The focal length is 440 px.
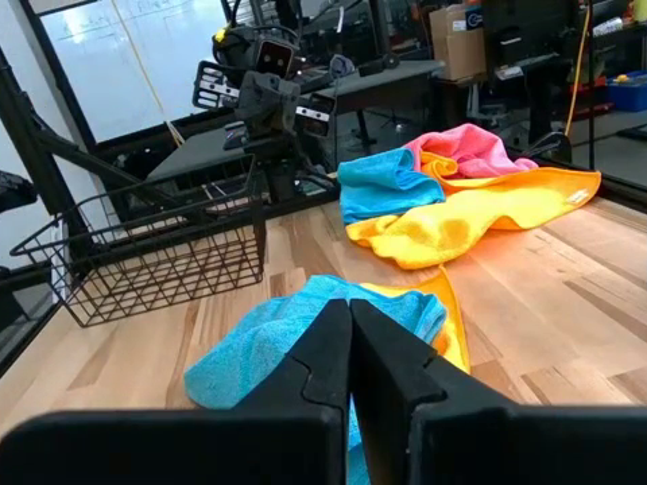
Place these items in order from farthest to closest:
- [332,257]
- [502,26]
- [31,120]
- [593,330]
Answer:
[502,26], [31,120], [332,257], [593,330]

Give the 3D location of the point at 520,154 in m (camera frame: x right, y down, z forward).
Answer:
(0.310, -0.139, 0.696)

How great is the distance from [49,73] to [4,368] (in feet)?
9.432

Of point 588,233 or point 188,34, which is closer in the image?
point 588,233

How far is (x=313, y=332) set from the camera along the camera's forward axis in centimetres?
8.5

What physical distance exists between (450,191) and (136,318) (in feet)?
1.476

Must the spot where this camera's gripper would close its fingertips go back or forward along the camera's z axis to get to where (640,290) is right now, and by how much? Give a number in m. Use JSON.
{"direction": "forward", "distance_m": 0.249}

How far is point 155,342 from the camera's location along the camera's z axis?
0.468m

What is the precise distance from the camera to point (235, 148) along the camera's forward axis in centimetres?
112.8

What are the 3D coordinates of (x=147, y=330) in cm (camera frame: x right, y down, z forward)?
(-20.3, 10.2, 49.7)

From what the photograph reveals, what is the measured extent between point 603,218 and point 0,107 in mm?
803

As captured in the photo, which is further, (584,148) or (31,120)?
(584,148)

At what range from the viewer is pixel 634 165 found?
8.889ft

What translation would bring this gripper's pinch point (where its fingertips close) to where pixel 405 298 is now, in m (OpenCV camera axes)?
(0.056, 0.025, 0.235)

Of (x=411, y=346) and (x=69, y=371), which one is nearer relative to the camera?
(x=411, y=346)

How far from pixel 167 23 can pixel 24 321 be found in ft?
9.043

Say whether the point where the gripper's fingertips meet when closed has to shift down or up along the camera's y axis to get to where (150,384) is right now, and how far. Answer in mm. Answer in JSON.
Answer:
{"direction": "down", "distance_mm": 113}

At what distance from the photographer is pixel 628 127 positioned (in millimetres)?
3142

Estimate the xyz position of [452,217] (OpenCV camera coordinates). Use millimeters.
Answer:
(150, -29, 518)

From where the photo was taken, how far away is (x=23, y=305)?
0.707 m

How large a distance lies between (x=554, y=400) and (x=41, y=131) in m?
0.734

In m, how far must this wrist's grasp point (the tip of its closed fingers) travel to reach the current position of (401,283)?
0.358

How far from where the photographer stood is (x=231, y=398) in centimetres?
32.3

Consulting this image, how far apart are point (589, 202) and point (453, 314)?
0.862 feet

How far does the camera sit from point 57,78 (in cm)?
270.7

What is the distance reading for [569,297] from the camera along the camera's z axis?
373 mm

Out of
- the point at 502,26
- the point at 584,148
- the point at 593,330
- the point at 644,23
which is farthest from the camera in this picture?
the point at 584,148
